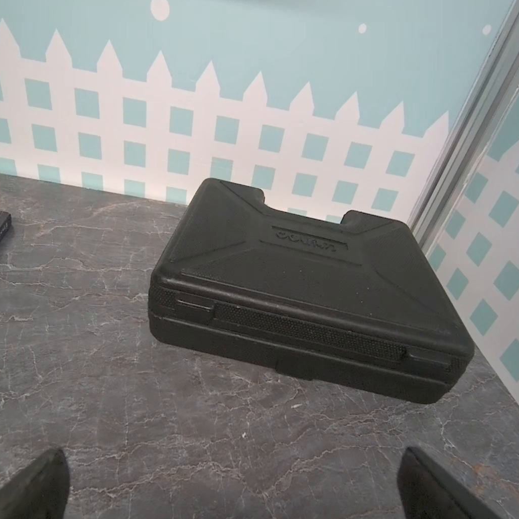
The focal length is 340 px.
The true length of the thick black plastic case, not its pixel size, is 9 inches.
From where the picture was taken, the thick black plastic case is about 9 inches away.
